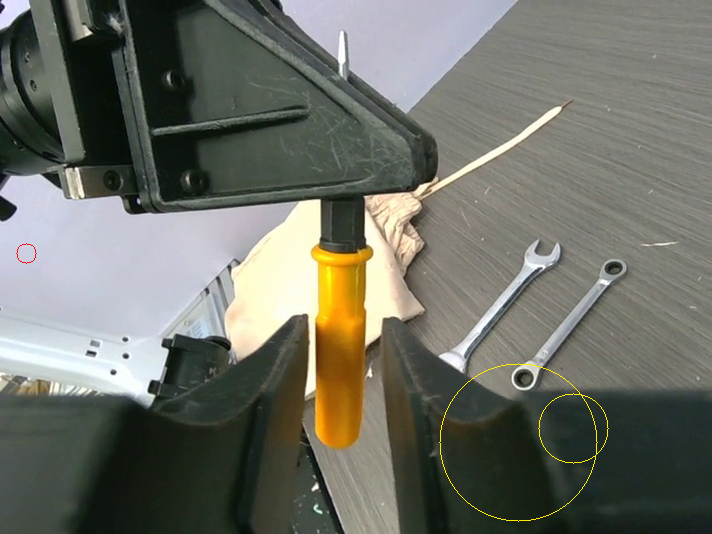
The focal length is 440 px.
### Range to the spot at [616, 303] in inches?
13.9

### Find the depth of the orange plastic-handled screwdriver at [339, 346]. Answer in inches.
5.3

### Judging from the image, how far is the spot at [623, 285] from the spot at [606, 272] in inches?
0.7

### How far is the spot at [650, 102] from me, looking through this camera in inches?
16.8

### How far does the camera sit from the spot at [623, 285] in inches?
14.1

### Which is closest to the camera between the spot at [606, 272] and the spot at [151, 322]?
spot at [606, 272]

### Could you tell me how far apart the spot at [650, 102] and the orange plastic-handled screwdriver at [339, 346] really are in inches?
18.1

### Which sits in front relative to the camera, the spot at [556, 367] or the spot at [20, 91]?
spot at [20, 91]

